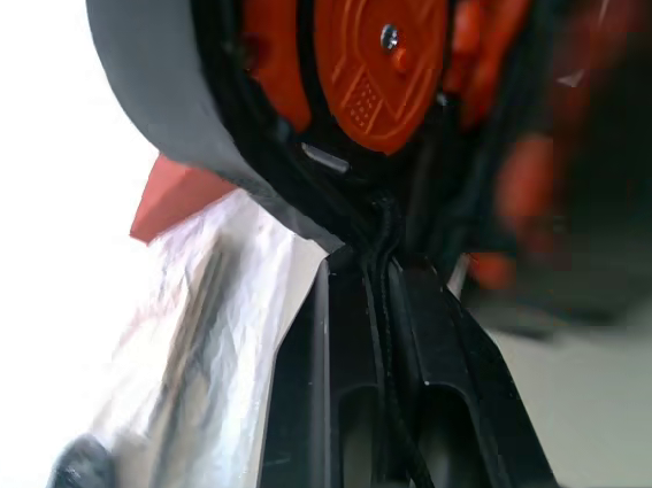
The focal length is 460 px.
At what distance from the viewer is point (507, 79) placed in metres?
0.108

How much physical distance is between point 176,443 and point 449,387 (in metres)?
0.271

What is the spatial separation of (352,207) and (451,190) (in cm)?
3.5

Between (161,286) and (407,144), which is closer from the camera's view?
(407,144)

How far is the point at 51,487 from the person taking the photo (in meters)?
0.302

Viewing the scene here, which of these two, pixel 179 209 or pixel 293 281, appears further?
pixel 179 209

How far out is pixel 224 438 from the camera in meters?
0.247

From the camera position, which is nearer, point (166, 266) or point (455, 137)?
point (455, 137)

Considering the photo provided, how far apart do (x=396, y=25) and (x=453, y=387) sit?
0.073 metres

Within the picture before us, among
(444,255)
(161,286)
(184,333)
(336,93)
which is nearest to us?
(336,93)

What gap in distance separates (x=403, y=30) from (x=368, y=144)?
0.026 metres

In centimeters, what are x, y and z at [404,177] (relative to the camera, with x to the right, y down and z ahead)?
(1.7, -1.5, 10.2)

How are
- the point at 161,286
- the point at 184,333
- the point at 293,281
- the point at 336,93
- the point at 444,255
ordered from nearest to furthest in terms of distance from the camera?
the point at 336,93
the point at 444,255
the point at 293,281
the point at 184,333
the point at 161,286

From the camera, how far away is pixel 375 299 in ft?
0.240

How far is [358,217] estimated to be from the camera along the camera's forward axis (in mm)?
87

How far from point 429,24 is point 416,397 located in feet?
0.265

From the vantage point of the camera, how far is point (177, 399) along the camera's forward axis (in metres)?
0.295

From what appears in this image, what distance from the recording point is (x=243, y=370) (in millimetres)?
259

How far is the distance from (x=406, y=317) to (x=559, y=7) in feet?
0.276

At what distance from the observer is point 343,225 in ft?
0.275

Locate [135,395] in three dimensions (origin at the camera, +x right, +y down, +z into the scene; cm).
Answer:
(-13.5, 10.8, 32.4)

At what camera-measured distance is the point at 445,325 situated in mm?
65

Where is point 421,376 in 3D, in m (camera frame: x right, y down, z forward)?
(0.012, 0.017, 0.059)
